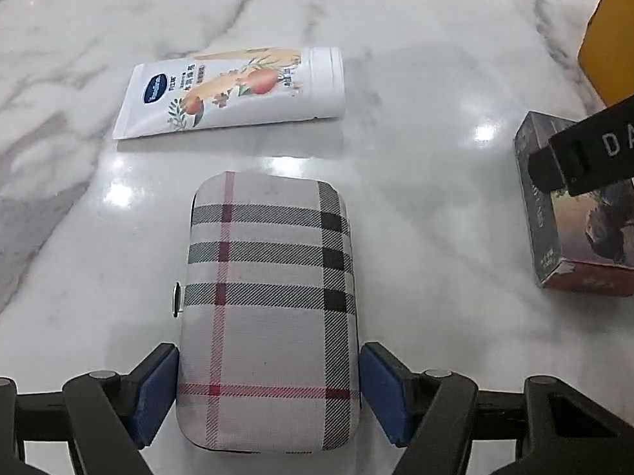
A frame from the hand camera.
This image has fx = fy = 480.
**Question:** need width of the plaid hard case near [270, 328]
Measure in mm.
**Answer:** Roughly 56mm.

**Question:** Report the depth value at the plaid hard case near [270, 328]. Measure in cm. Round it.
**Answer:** Roughly 15cm.

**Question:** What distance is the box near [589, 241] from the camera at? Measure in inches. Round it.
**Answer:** Roughly 7in.

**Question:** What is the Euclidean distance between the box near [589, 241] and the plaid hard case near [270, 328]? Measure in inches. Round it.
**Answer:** Roughly 5in.

